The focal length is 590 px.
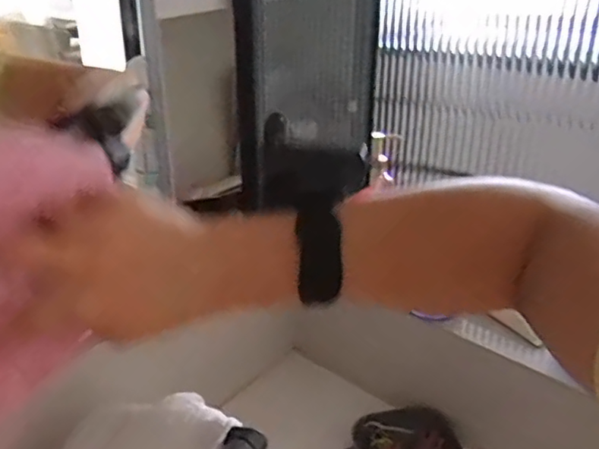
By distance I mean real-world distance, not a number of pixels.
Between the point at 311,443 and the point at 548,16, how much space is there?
7.508 feet

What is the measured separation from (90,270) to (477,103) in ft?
5.46

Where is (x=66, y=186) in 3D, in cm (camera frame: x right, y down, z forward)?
(-13.4, -2.2, 33.4)

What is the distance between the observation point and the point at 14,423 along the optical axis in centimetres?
71.7

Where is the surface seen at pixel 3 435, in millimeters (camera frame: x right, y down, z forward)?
(-356, 253, 706)

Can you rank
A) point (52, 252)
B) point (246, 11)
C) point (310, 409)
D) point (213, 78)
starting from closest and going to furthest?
point (52, 252) < point (246, 11) < point (213, 78) < point (310, 409)

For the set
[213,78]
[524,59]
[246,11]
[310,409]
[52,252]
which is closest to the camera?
[52,252]

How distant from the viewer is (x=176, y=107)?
0.72m

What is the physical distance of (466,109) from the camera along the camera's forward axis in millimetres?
1709

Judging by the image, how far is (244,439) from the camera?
0.47 m

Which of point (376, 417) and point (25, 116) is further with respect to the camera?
point (376, 417)

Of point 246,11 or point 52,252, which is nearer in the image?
point 52,252

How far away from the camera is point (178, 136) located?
739 mm

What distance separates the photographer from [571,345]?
1.053ft

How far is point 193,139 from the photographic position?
740 millimetres

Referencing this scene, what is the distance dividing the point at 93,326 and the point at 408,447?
51.2 cm

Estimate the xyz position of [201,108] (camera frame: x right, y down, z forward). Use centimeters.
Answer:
(-12.2, -14.5, 71.9)

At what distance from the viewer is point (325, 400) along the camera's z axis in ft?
2.65

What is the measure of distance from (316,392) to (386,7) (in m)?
0.85

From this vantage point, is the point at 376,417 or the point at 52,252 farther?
the point at 376,417

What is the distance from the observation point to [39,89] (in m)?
0.62

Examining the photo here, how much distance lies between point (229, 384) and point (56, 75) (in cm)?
44.5
